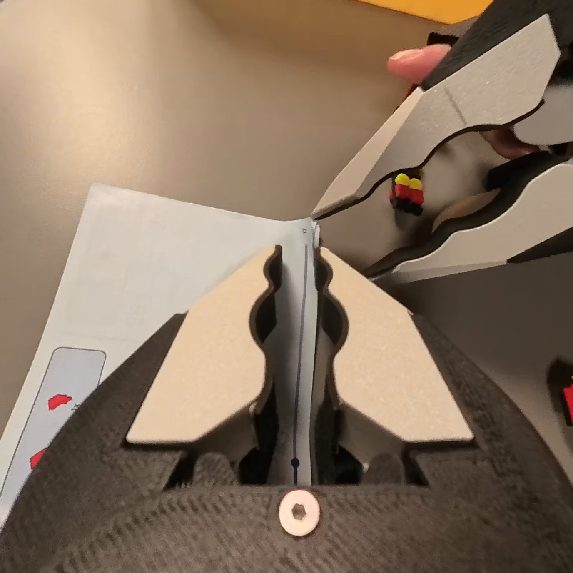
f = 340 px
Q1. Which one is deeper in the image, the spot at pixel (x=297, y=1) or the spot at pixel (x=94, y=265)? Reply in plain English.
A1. Probably the spot at pixel (x=297, y=1).

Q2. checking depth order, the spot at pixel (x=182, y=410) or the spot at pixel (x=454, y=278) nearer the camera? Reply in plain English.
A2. I'd say the spot at pixel (x=182, y=410).

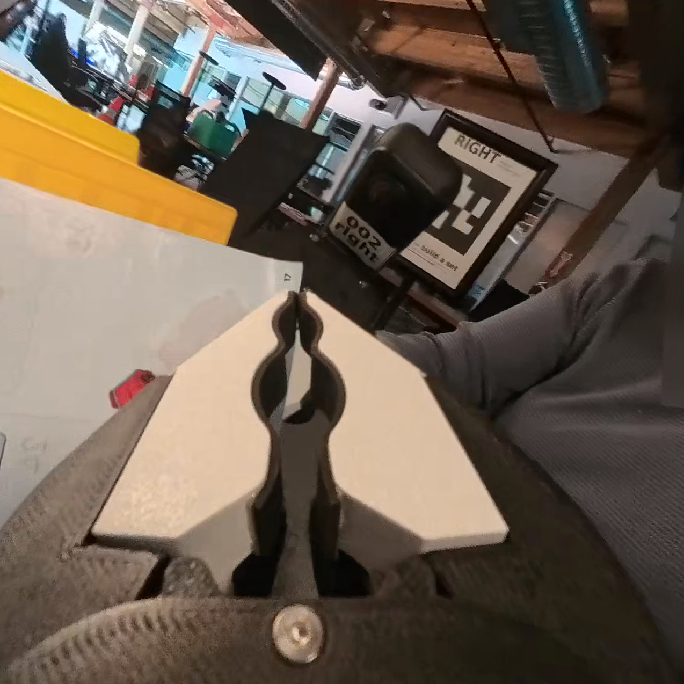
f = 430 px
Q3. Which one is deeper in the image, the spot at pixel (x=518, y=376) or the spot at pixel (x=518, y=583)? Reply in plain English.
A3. Probably the spot at pixel (x=518, y=376).

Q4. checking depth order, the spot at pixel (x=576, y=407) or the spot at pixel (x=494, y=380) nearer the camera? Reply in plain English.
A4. I'd say the spot at pixel (x=576, y=407).

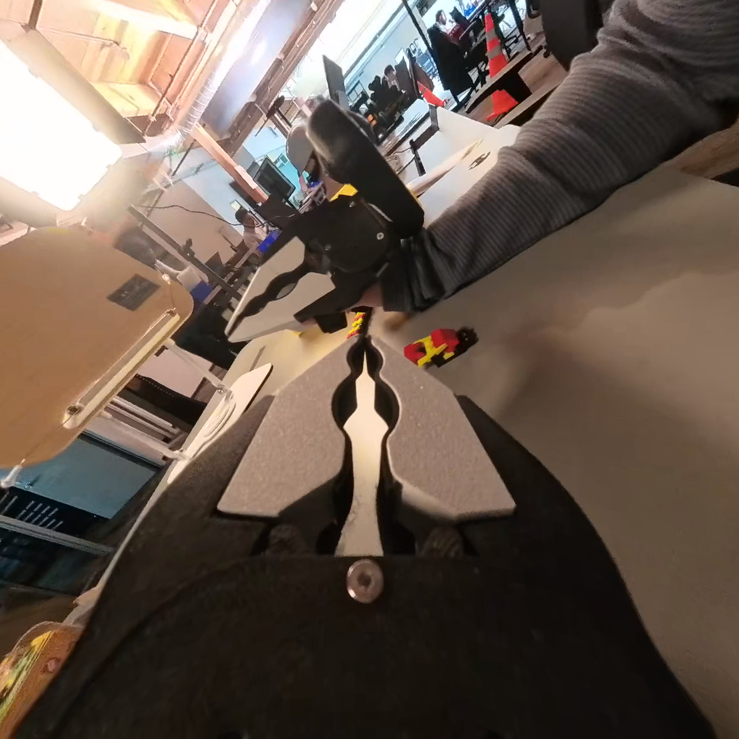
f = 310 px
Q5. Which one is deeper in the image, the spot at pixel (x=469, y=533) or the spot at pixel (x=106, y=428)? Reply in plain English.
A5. Probably the spot at pixel (x=106, y=428).

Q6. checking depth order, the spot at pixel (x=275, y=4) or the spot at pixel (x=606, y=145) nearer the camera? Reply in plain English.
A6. I'd say the spot at pixel (x=606, y=145).

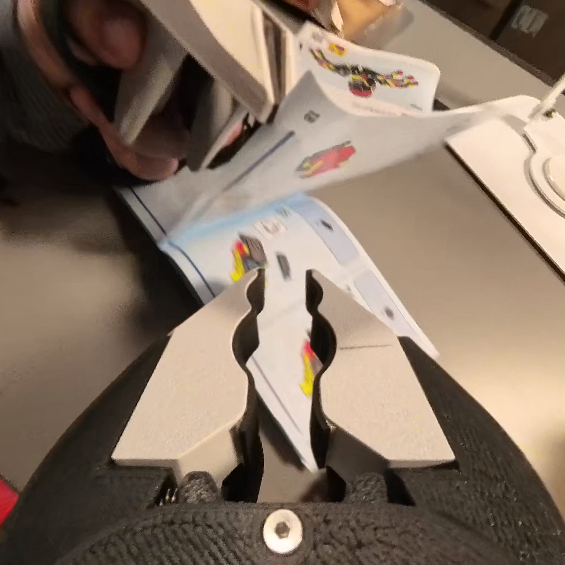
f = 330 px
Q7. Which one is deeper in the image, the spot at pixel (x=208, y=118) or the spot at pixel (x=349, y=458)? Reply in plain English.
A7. Probably the spot at pixel (x=208, y=118).

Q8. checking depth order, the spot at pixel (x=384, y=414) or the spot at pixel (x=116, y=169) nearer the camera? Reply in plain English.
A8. I'd say the spot at pixel (x=384, y=414).

